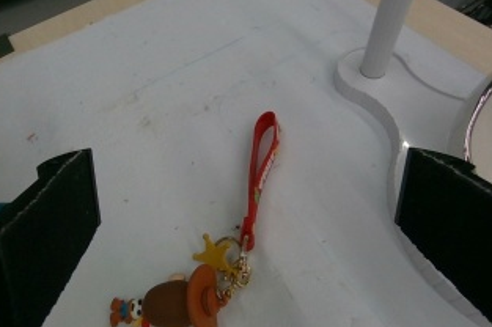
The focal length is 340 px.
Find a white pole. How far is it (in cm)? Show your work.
Position in the image: (381, 41)
Opposite edges: (376, 14), (403, 22)
Span in pixels = sqrt((403 - 376)**2 + (22 - 14)**2) = 28 px
Real span ~ 1.9 cm
Depth = focal length * real span / span in pixels = 340 * 1.9 / 28 = 23.1 cm
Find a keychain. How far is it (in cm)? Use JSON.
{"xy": [181, 304], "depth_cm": 19.1}
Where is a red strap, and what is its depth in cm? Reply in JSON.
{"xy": [268, 123], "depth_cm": 27.1}
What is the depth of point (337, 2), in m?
0.36
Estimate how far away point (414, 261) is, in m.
0.21
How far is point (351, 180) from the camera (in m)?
0.25
